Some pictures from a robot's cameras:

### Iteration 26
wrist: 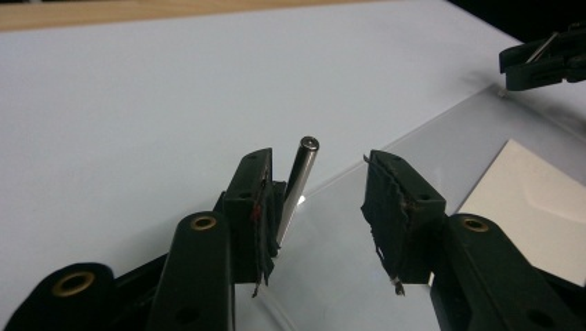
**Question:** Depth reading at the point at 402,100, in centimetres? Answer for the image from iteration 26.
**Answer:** The camera is 27 centimeters from the point at 402,100.

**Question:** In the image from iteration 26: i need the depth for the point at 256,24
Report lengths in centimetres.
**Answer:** I'd say 29 centimeters.


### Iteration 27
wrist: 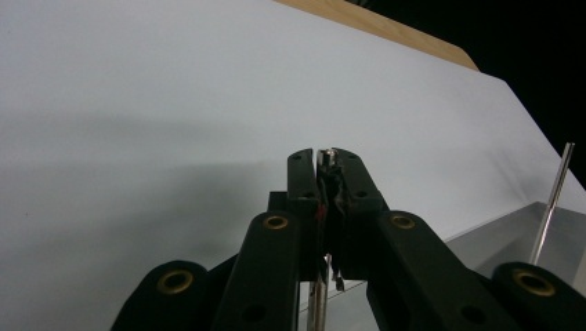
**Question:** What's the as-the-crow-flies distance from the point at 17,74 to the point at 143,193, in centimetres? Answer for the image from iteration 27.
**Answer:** I get 6 centimeters.

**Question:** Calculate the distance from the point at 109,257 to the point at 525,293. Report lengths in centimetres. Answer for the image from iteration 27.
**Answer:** About 11 centimeters.

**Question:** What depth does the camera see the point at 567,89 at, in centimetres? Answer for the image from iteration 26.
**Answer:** It's roughly 39 centimeters from the lens.

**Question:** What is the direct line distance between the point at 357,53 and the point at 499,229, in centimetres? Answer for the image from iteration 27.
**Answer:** I'd say 18 centimeters.

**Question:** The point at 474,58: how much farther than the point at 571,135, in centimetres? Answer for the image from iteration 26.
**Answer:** Roughly 8 centimeters.

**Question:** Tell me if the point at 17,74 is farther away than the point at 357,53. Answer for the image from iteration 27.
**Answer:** No

